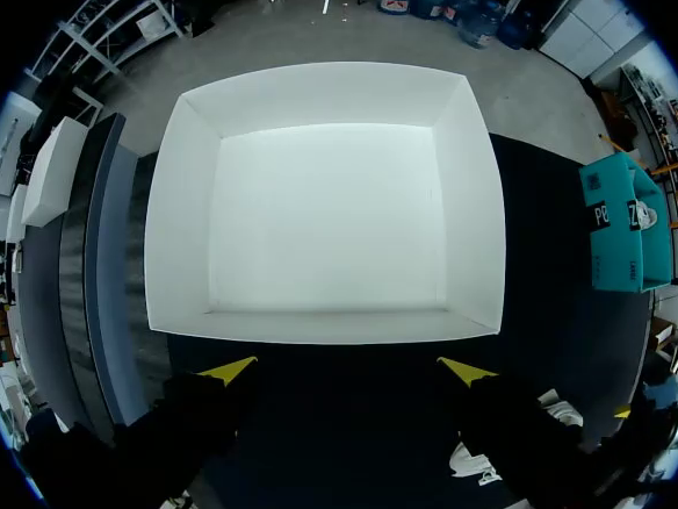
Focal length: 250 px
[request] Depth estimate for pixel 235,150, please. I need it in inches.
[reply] around 14.3 inches
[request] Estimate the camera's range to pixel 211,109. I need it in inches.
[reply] around 11.1 inches
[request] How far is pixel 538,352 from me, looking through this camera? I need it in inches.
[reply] around 12.7 inches
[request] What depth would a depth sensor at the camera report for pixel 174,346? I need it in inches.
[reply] around 13.7 inches
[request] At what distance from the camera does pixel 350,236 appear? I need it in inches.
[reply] around 13.7 inches
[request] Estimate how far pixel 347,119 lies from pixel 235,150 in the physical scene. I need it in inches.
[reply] around 7.6 inches
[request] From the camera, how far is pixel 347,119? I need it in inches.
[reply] around 13.7 inches
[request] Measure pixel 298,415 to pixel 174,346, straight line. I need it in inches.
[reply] around 9.9 inches
